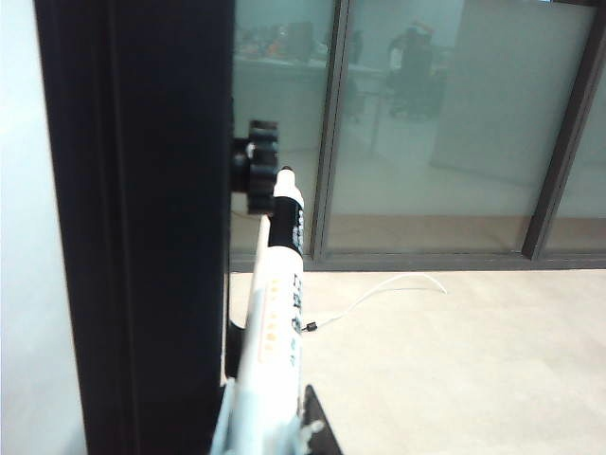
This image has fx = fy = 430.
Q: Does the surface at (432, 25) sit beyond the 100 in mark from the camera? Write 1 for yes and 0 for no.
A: 0
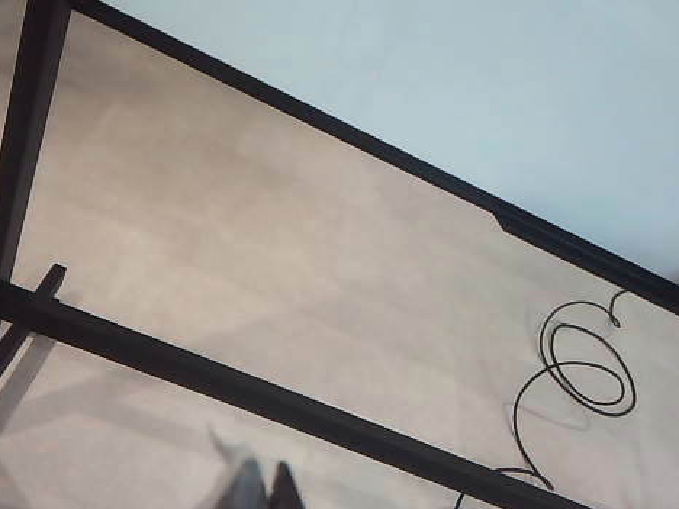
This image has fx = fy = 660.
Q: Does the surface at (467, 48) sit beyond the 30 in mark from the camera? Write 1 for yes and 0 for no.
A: 0
